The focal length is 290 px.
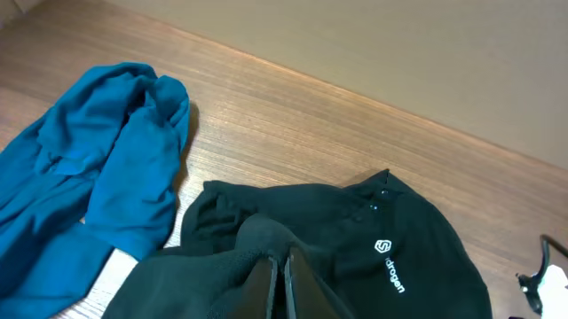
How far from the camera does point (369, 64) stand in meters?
0.533

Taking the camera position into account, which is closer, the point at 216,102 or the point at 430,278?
the point at 430,278

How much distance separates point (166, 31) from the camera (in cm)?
60.7

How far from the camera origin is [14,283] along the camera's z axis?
1.116 ft

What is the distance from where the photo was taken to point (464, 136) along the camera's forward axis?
579 mm

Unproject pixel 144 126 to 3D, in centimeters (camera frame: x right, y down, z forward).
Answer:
(-20.5, -4.9, 41.8)

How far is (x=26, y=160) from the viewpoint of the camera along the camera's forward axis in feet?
1.350

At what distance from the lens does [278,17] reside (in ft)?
1.700

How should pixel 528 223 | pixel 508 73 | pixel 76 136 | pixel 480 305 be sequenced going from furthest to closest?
pixel 528 223
pixel 508 73
pixel 76 136
pixel 480 305

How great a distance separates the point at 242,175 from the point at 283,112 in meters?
0.154

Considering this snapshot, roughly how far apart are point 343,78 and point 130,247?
472 mm

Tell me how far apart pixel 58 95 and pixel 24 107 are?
0.168 ft

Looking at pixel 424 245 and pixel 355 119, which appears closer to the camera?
pixel 424 245

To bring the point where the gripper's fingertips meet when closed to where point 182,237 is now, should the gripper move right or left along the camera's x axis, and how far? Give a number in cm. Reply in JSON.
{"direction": "left", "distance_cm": 13.9}

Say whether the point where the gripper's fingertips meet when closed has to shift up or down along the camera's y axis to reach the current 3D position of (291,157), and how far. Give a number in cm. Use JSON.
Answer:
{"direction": "up", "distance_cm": 3.8}

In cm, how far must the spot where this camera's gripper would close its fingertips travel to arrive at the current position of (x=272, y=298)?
2.9

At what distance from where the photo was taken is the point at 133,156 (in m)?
0.408

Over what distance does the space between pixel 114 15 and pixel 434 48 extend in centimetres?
63.6

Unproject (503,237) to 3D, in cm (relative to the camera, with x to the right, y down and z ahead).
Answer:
(36.9, 13.0, 48.0)

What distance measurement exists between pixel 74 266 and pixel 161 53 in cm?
40.8

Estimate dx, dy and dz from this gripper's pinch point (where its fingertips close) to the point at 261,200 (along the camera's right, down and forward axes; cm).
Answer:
(-3.3, 2.7, 33.0)

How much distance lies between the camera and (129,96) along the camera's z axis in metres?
0.406

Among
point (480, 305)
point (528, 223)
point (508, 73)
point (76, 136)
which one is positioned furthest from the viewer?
point (528, 223)

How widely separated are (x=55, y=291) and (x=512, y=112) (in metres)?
0.747

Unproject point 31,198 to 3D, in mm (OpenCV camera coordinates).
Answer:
(-337, 52, 379)

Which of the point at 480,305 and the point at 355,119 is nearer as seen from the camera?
the point at 480,305

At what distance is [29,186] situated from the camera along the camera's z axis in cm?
39.1
